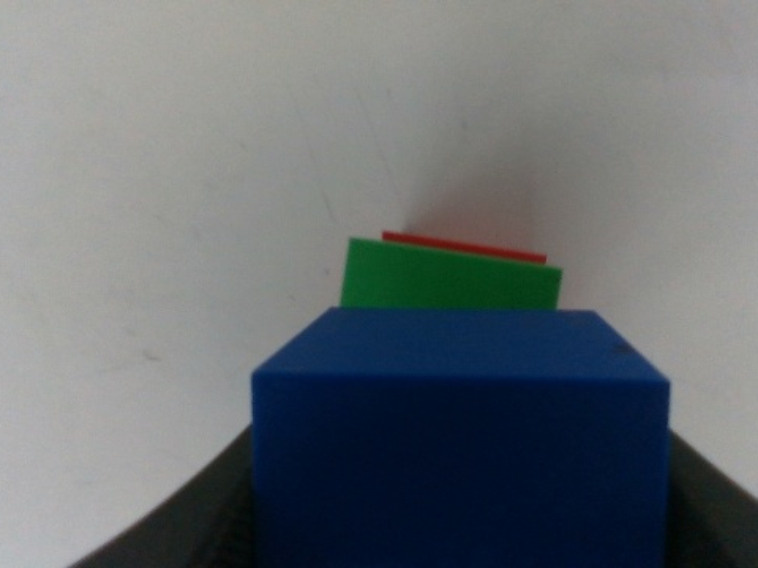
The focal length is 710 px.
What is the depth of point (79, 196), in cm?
26.4
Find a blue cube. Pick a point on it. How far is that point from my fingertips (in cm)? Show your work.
Where the fingertips would meet: at (445, 480), depth: about 11.9 cm
Blue cube: at (458, 426), depth: about 9.5 cm
Ahead = object depth - fingertip depth = 9.5 - 11.9 = -2.4 cm
Right of the fingertips: about 0.0 cm
Down from the fingertips: about -1.4 cm
Total distance = sqrt(ahead^2 + right^2 + down^2) = sqrt((-2.4)^2 + 0.0^2 + (-1.4)^2) = 2.8 cm
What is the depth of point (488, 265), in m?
0.170
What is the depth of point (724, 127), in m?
0.256
